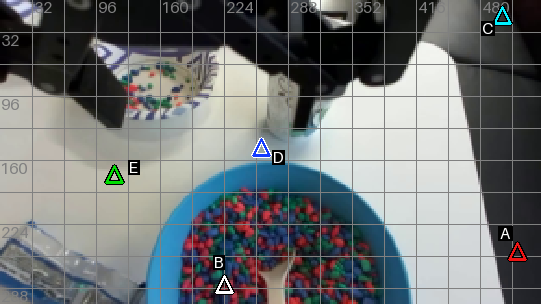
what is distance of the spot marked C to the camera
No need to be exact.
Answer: 1.15 meters.
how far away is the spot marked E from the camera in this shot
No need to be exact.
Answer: 0.30 meters.
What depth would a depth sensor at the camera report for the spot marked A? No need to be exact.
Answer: 0.60 meters.
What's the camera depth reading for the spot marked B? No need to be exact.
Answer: 0.23 meters.
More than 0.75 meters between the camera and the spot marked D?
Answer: No.
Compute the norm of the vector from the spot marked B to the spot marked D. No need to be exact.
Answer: 0.16 meters.
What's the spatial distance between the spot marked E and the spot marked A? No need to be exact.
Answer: 0.71 meters.
